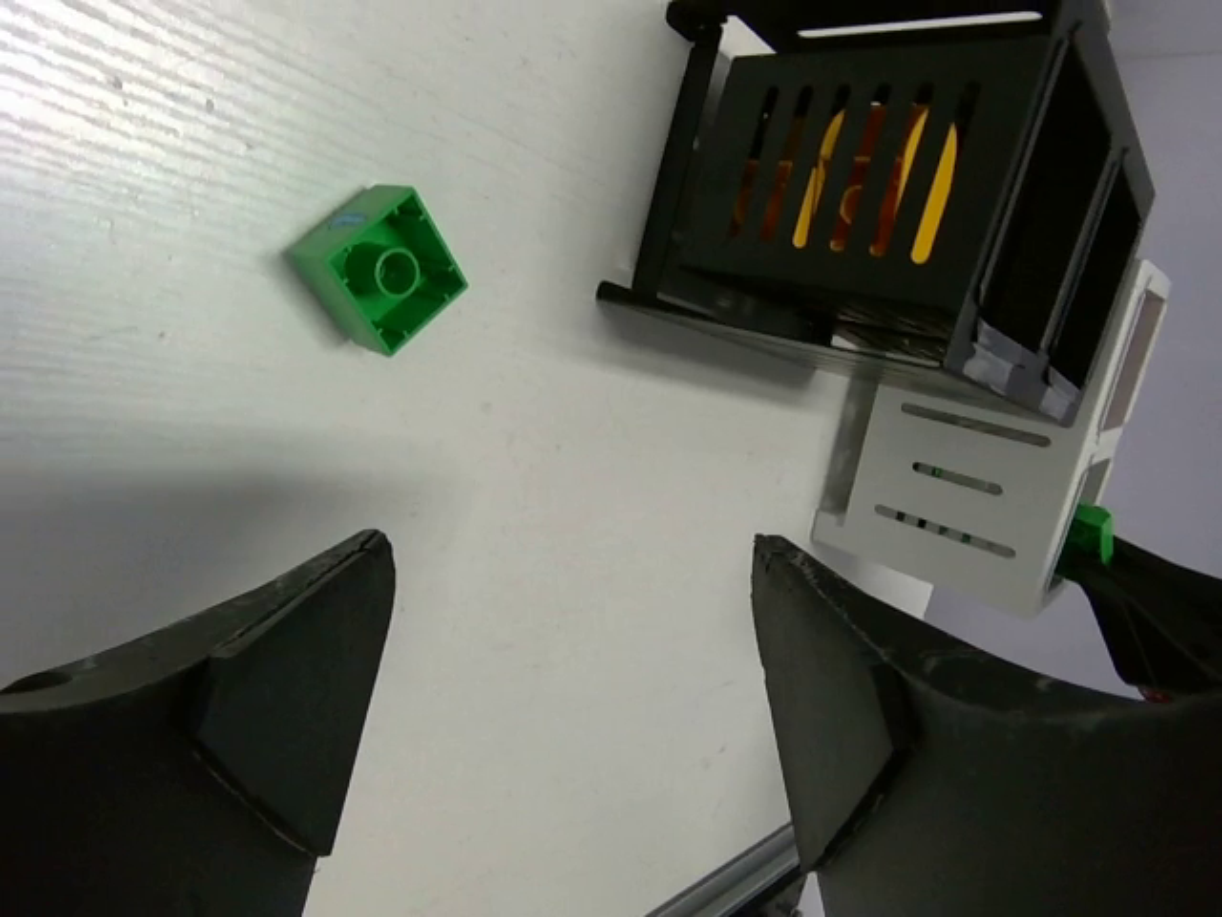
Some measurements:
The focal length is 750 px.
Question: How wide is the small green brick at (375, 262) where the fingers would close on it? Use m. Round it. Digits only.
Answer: 0.04

